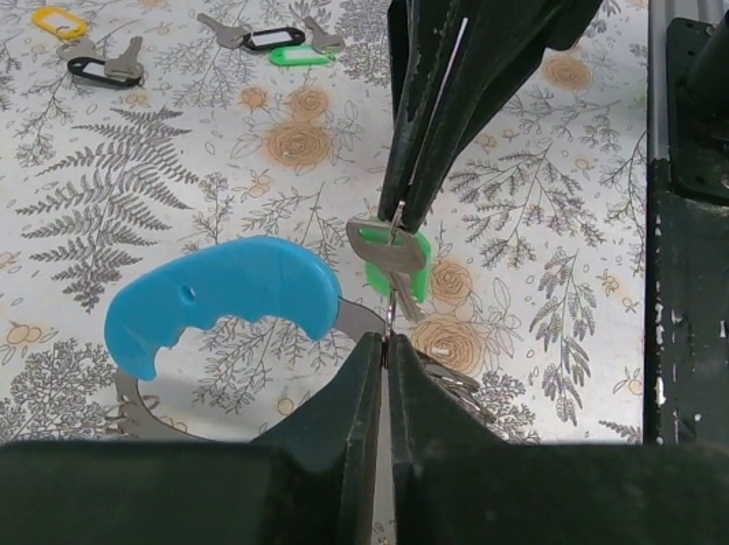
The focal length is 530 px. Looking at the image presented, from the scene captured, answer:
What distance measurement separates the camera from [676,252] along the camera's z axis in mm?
316

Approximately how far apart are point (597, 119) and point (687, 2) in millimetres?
199

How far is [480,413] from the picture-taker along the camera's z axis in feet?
0.864

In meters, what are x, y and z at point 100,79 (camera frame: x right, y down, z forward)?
(-0.183, -0.134, 0.379)

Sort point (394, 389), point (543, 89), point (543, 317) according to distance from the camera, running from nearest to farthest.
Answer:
point (394, 389) → point (543, 317) → point (543, 89)

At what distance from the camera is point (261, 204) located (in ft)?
1.085

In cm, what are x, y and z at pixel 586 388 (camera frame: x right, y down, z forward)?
(11.6, 6.1, 27.1)

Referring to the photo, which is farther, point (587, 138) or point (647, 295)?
point (587, 138)

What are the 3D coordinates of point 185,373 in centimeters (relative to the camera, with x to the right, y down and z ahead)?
(-9.0, 5.1, 27.3)

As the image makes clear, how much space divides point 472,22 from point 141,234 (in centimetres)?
25.5

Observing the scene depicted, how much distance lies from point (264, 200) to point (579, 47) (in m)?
0.291

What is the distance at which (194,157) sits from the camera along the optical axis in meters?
0.350

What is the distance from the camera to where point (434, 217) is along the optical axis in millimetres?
329

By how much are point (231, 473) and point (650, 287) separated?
0.324 m

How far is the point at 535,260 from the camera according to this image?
1.026 ft

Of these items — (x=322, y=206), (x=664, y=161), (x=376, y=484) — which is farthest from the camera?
(x=664, y=161)

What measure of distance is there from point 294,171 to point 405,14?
0.627ft

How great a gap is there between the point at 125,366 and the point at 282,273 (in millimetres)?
99

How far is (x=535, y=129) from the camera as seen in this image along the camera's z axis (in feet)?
1.222

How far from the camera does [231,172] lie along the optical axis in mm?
344

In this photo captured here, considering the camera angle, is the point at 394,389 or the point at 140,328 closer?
the point at 394,389

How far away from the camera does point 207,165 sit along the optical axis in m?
0.346

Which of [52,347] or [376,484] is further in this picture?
[52,347]
